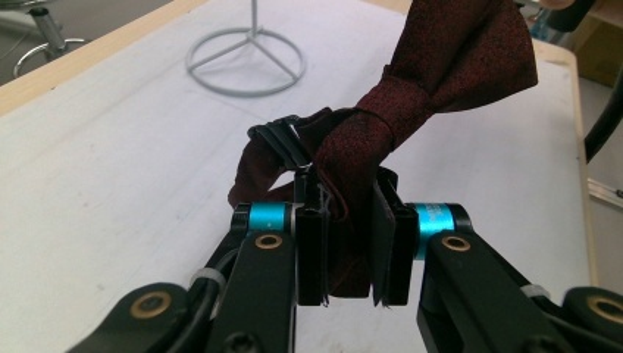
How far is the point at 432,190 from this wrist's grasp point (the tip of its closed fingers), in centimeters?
19.8

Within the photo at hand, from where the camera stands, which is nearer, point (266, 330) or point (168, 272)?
point (266, 330)

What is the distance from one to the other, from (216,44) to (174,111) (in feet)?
0.413

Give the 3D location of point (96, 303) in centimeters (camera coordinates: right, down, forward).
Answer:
(-13.7, 8.1, 20.1)

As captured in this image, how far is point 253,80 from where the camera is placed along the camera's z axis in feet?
1.165

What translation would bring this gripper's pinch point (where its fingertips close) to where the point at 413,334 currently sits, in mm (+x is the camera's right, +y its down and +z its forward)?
(57, 96, 95)

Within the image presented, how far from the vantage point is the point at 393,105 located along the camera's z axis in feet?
0.274

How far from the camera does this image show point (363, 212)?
9.1cm

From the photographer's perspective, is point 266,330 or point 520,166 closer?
point 266,330

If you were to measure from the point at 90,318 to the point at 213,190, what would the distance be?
4.56 inches

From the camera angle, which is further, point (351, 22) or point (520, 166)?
point (351, 22)

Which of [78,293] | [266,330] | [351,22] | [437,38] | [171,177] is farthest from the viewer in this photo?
[351,22]

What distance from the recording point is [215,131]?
302 mm

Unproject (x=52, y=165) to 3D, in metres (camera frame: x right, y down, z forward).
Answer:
(-0.215, -0.009, 0.261)

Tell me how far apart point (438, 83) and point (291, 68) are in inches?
12.41

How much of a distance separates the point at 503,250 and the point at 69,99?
417mm

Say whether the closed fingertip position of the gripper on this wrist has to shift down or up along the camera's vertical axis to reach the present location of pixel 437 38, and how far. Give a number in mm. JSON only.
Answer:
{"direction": "up", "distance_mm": 42}

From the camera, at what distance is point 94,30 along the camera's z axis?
1488 millimetres

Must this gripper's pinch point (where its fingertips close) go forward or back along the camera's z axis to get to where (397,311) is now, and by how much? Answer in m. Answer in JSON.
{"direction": "forward", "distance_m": 0.104}

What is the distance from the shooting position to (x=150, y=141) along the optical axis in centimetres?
28.7

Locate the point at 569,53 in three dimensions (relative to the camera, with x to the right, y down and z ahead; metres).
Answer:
(0.387, -0.185, 0.475)

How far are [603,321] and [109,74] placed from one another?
410 mm

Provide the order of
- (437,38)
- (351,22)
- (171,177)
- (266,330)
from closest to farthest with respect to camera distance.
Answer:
(266,330) → (437,38) → (171,177) → (351,22)

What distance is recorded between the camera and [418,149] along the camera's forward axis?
0.315 m

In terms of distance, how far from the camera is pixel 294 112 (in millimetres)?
329

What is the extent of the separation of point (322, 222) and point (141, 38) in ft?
1.338

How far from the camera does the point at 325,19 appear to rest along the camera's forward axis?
0.455 m
